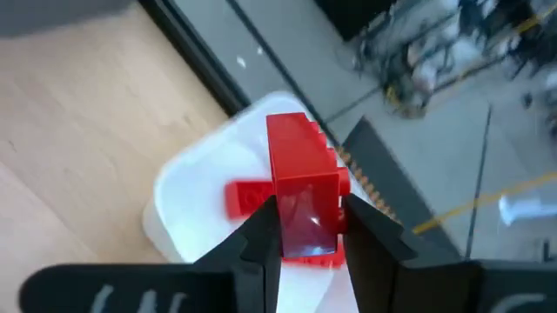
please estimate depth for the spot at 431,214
The depth is 2018 millimeters.
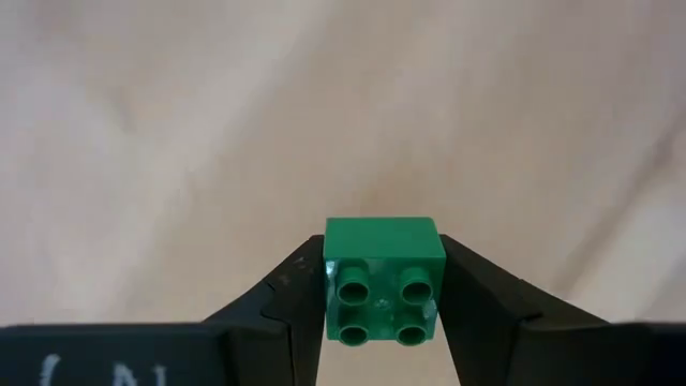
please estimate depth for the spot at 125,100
The depth is 173 millimeters.
